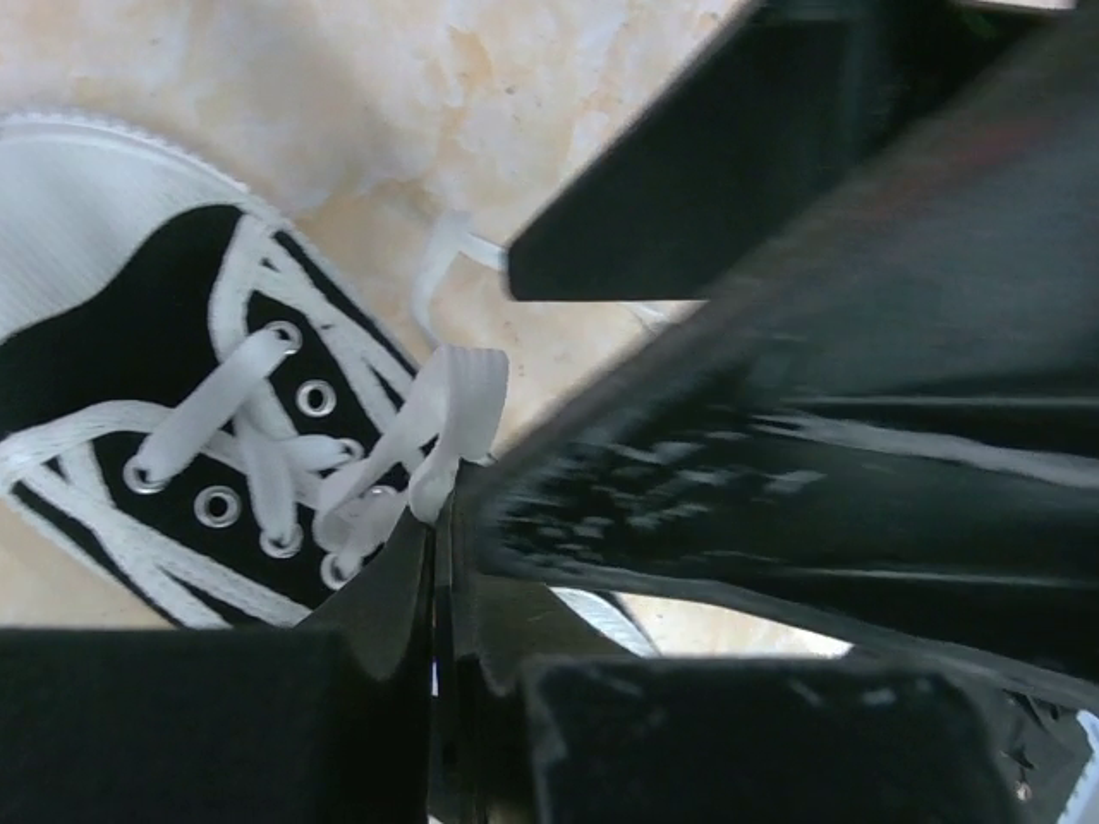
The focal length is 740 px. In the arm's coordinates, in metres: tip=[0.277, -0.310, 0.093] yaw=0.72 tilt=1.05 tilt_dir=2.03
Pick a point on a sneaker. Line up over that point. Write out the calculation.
Sneaker: at (145, 361)
Spot straight below the gripper: (448, 508)
Error right in the picture ≈ -0.057 m
Error up in the picture ≈ 0.030 m
Picture right, in the arm's axes = (cos(yaw), sin(yaw)) = (cos(0.72), sin(0.72)) = (0.752, 0.659)
Picture up, in the arm's axes = (-sin(yaw), cos(yaw)) = (-0.659, 0.752)
Move = error right · picture right + error up · picture up = -0.057 · (0.752, 0.659) + 0.030 · (-0.659, 0.752) = (-0.063, -0.015) m
Target = tip + move = (0.277, -0.310) + (-0.063, -0.015) = (0.214, -0.325) m
Distance to move = √((-0.063)² + (-0.015)²) = 0.065 m
Lined up to begin with (within 0.02 m)? 0.065 ≥ 0.02, so no
